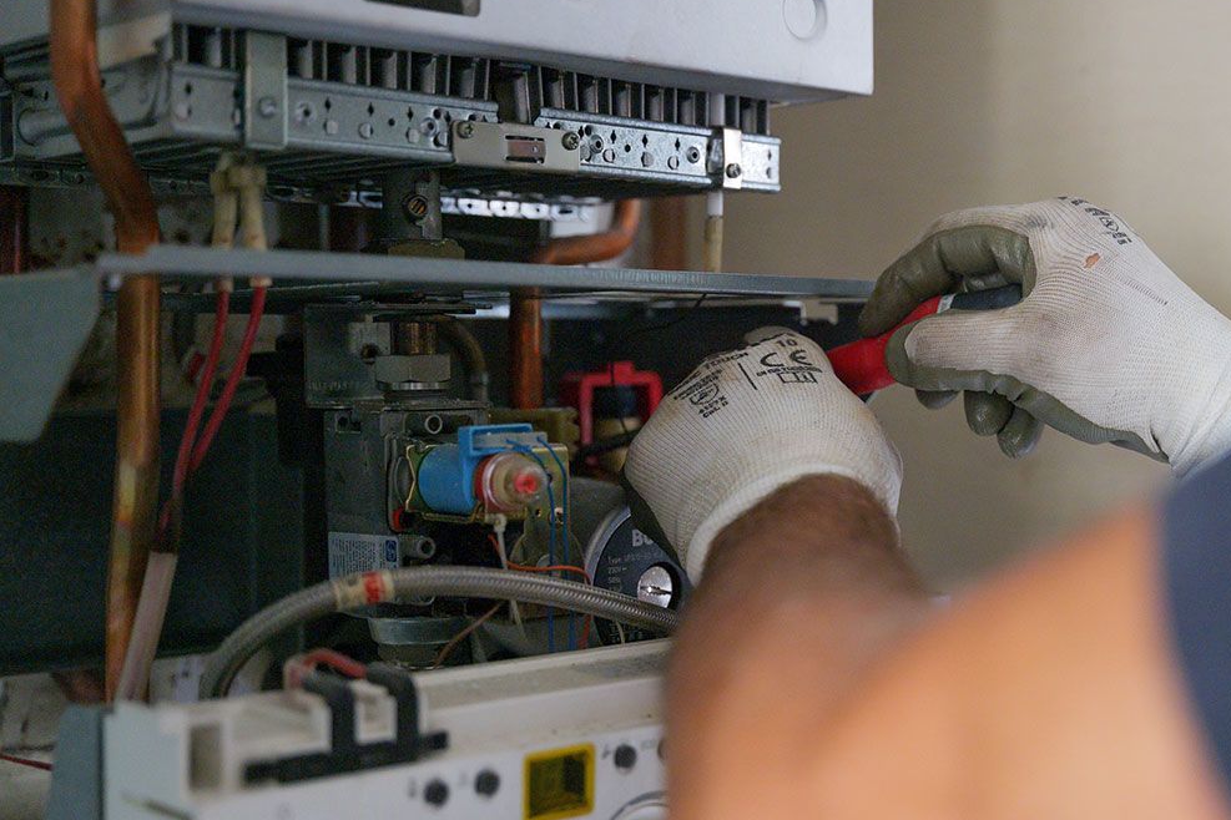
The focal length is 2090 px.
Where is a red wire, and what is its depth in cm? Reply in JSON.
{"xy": [195, 414], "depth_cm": 81.3}
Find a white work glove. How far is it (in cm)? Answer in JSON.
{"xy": [1071, 337], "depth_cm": 91.2}
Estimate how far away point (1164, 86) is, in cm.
115.6
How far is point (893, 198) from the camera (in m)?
1.340
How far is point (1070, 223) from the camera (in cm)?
93.6
